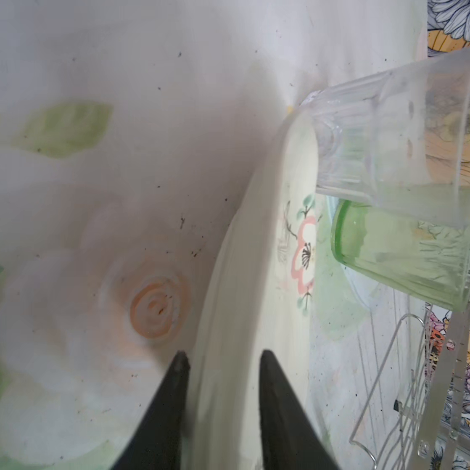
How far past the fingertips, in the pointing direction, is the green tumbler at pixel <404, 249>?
0.10 meters
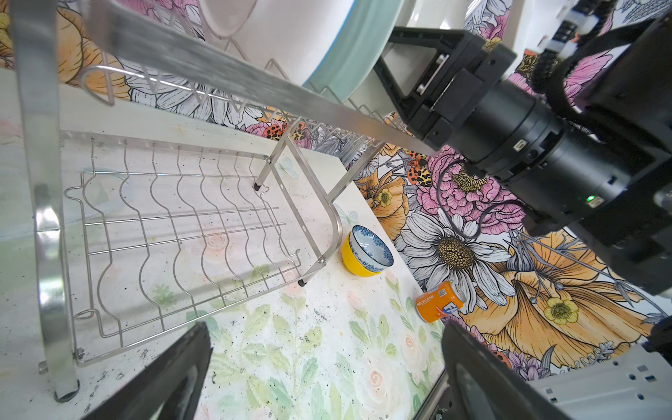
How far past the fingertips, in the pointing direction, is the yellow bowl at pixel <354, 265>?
0.35 meters
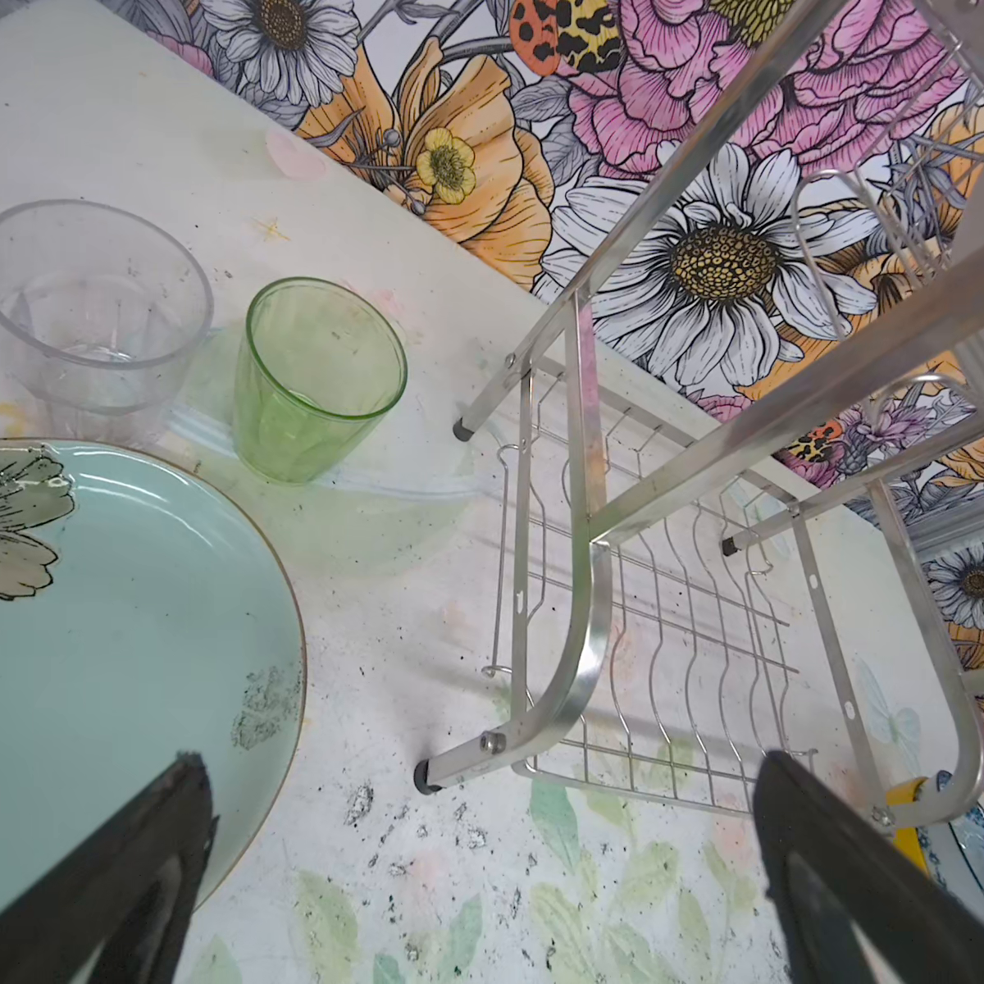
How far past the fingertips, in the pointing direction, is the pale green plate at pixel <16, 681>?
0.11 meters
